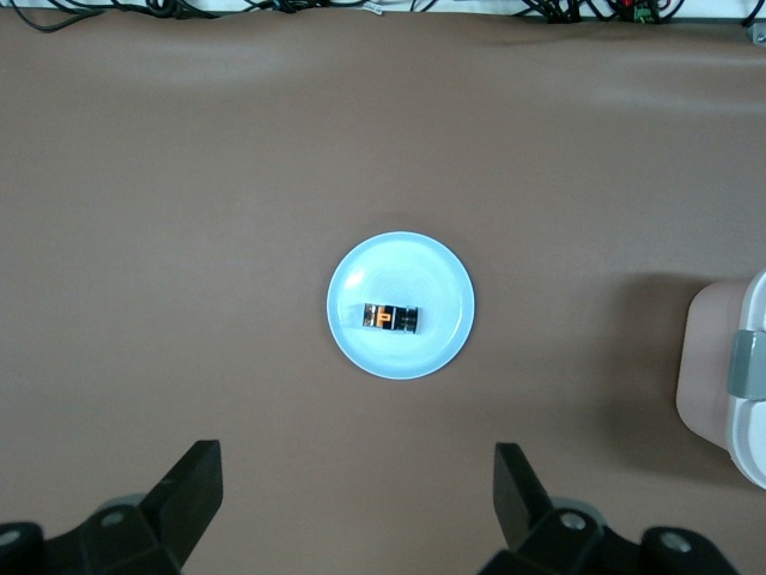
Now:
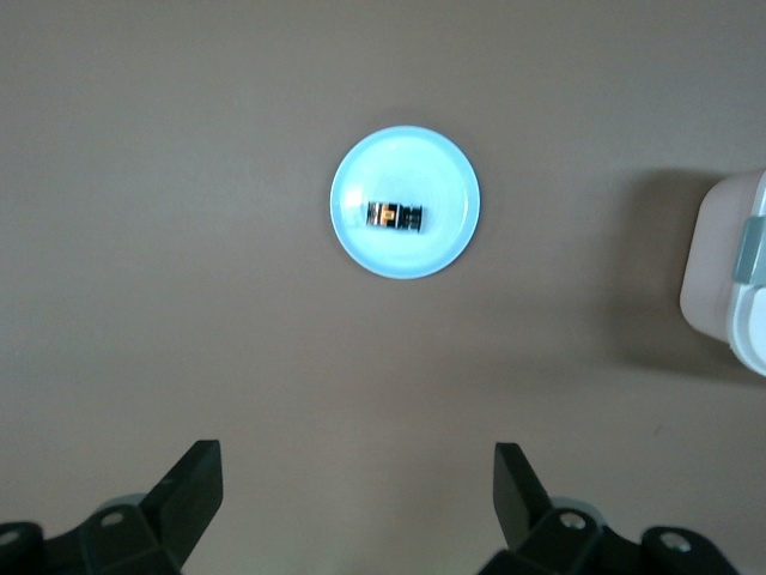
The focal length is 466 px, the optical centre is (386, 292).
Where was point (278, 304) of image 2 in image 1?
[271, 403]
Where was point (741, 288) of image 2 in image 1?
[737, 400]
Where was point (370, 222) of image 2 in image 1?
[366, 323]
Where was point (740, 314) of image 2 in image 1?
[738, 426]
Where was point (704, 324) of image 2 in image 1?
[702, 428]
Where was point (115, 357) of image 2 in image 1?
[98, 457]
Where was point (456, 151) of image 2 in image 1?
[451, 255]
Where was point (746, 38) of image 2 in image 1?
[714, 158]
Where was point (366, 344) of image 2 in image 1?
[361, 445]
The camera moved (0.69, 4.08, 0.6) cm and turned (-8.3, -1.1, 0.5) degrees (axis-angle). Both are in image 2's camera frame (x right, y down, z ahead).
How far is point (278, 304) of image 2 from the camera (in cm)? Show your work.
Match in image 1: (271, 403)
Lens distortion: small
Corrected for the turn = (271, 403) rotated by (8.3, 1.1, -0.5) degrees = (284, 334)
Disparity in y = 334 - 304 = 30 px
Pixels from centre = 334 - 292 = 42 px
Depth = (focal length × move down - pixels from centre × move ahead) / disparity = (466 × 4.08 - 42 × 0.6) / 30 = (1901.28 - 25.2) / 30 = 1876.08 / 30 = 62.5 cm
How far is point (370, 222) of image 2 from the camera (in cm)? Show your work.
Match in image 1: (366, 323)
Lens distortion: small
Corrected for the turn = (366, 323) rotated by (8.3, 1.1, -0.5) degrees = (375, 256)
Disparity in y = 256 - 222 = 34 px
Pixels from centre = 256 - 292 = -36 px
Depth = (focal length × move down - pixels from centre × move ahead) / disparity = (466 × 4.08 - (-36) × 0.6) / 34 = (1901.28 - (-21.6)) / 34 = 1922.88 / 34 = 56.6 cm
